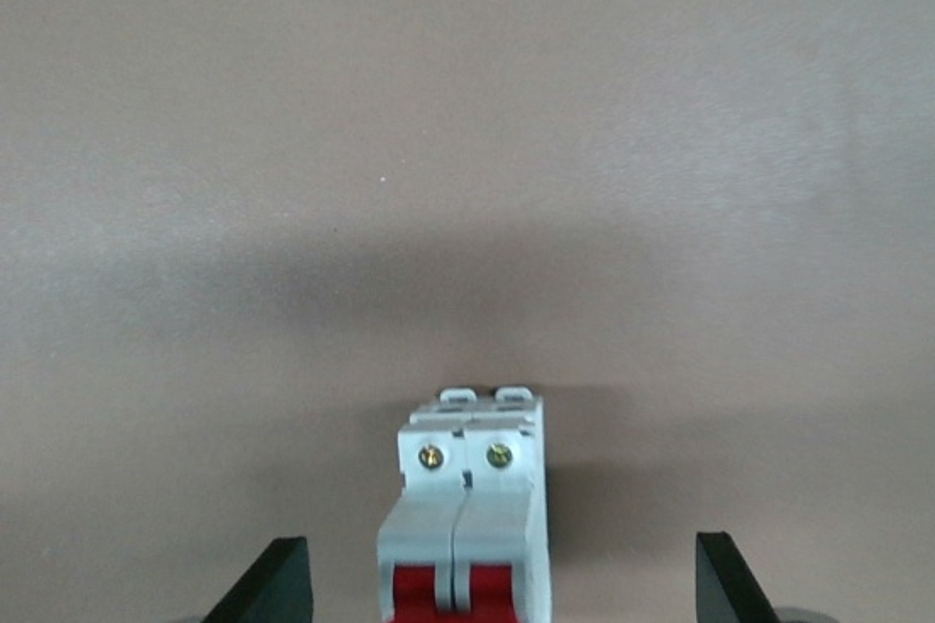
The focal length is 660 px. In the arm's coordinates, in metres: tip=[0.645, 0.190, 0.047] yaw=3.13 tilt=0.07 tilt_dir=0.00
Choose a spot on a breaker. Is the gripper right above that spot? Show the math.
Breaker: pixel (463, 569)
Where the gripper would land: (503, 545)
Gap right in the picture ≈ -0.007 m
Gap up in the picture ≈ 0.000 m
Picture right, in the arm's axes = (cos(yaw), sin(yaw)) = (cos(3.13), sin(3.13)) = (-1.000, 0.012)
Picture up, in the arm's axes = (-sin(yaw), cos(yaw)) = (-0.012, -1.000)
Move = gap right × picture right + gap up × picture up = -0.007 × (-1.000, 0.012) + 0.000 × (-0.012, -1.000) = (0.007, 0.000) m
New position = tip + move = (0.645, 0.190) + (0.007, 0.000) = (0.652, 0.190) m
Length of the move = √(0.007² + 0.000²) = 0.007 m
Lined up (within 0.02 m)? 0.007 < 0.02, so yes
